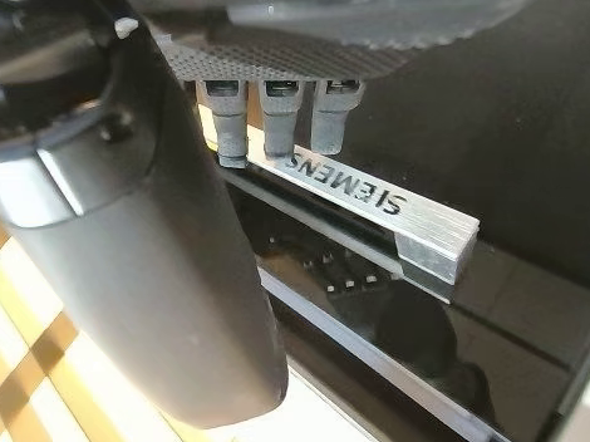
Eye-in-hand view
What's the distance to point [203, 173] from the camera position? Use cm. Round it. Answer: Roughly 7 cm from the viewpoint.
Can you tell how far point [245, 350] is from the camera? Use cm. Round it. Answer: It's roughly 8 cm from the lens.
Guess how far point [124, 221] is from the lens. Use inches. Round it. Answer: Close to 2 in.
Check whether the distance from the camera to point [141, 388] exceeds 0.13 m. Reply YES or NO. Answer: NO.
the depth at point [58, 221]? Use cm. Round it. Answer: It's about 5 cm away.
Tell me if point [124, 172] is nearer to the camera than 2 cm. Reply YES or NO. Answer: NO.
